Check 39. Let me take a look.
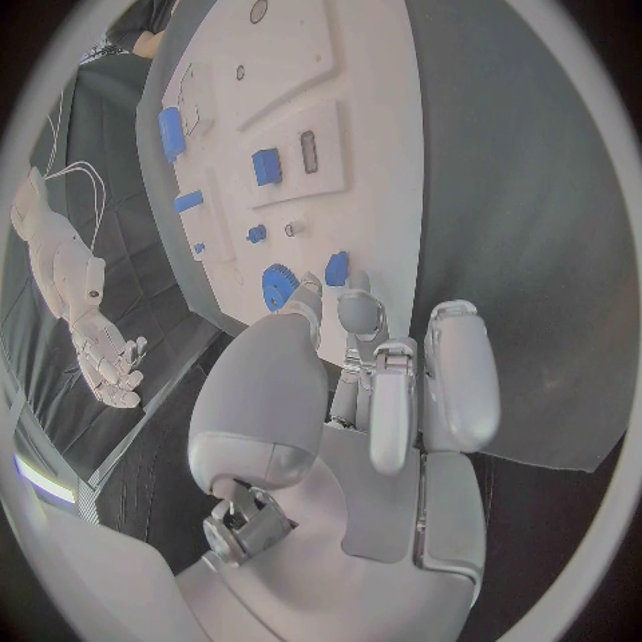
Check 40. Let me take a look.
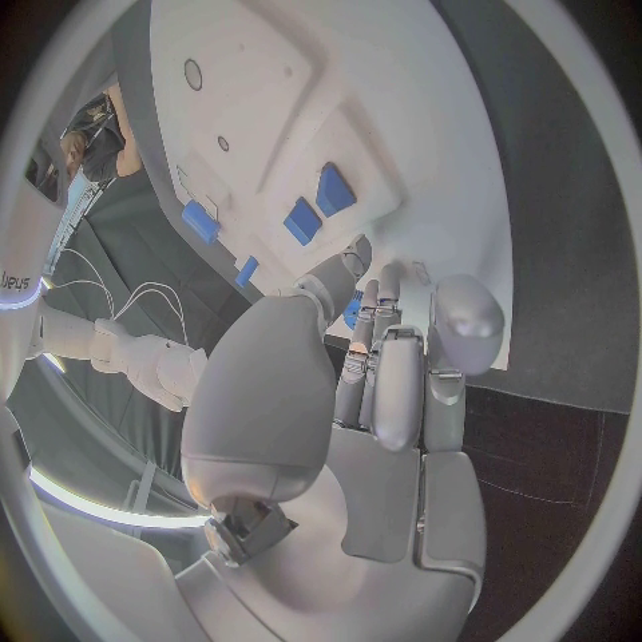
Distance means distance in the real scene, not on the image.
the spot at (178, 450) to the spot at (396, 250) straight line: 60.1 inches
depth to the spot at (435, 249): 3.8 inches
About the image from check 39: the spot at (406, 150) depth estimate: 3.3 inches
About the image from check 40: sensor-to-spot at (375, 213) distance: 3.8 inches
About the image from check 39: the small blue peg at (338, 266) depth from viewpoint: 5.3 inches
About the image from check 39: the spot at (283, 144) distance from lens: 4.5 inches
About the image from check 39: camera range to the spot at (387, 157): 3.6 inches
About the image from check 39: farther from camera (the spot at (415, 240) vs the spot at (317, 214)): the spot at (317, 214)
